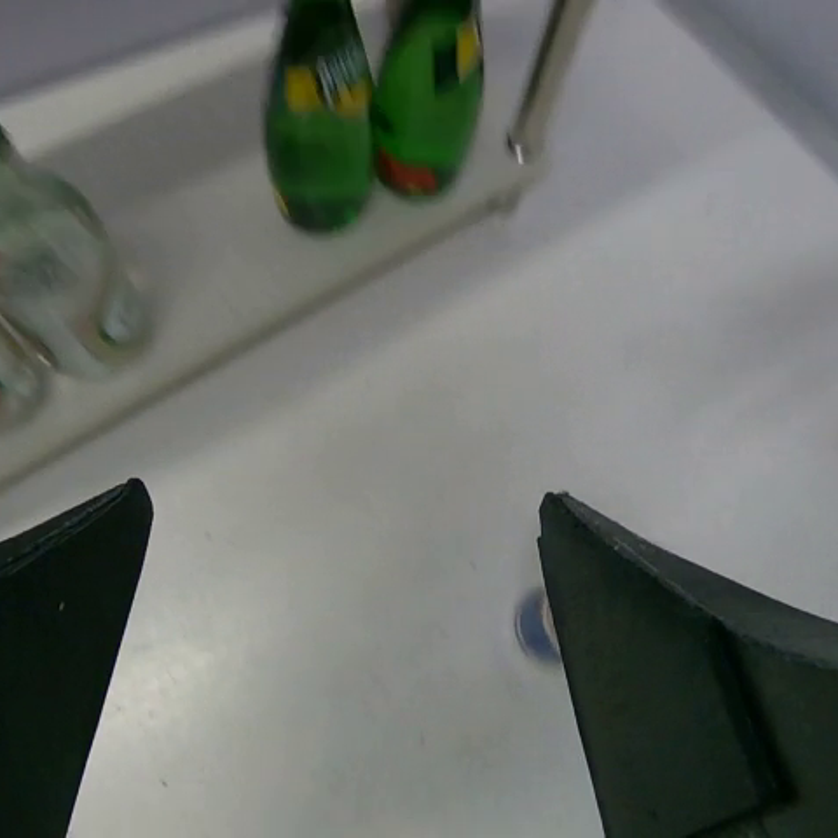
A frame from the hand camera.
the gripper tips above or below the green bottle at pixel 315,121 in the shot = Below
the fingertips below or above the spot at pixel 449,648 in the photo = Above
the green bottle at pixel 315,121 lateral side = Left
